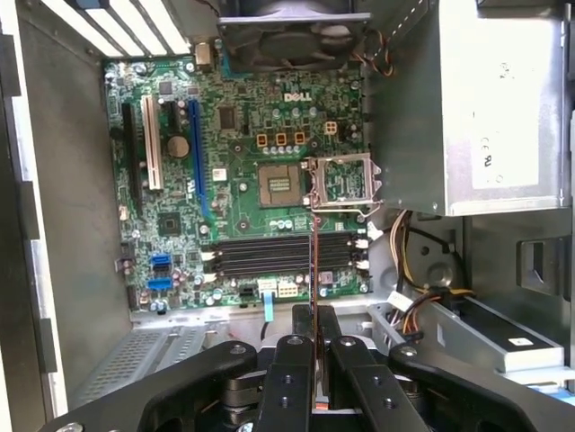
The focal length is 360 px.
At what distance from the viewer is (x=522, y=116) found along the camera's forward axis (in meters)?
0.217

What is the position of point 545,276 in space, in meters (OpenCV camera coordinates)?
(0.167, 0.037, 0.228)

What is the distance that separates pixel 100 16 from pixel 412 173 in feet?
0.832

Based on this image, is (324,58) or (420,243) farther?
(420,243)

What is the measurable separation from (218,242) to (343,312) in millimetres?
150

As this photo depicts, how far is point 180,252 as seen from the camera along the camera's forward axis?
0.352 m

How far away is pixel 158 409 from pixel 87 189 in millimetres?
263

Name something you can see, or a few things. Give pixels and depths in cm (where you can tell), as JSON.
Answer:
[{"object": "ram", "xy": [314, 261]}, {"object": "fan", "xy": [292, 40], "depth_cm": 23.7}, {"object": "grey power supply", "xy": [476, 108], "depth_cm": 21.4}, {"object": "open processor socket", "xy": [279, 184], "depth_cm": 35.1}]

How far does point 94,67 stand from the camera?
32.2 cm

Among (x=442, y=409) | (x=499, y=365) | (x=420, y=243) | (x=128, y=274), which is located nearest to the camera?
(x=442, y=409)

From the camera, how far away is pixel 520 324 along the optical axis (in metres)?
0.269

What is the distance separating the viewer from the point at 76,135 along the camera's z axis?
285mm

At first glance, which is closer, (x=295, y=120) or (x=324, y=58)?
(x=324, y=58)

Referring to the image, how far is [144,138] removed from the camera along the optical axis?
0.337m

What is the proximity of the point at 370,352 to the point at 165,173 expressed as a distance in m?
0.287

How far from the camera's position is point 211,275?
339 mm

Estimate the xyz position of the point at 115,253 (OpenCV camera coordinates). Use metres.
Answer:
(-0.165, 0.032, 0.337)

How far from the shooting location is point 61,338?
0.247 metres
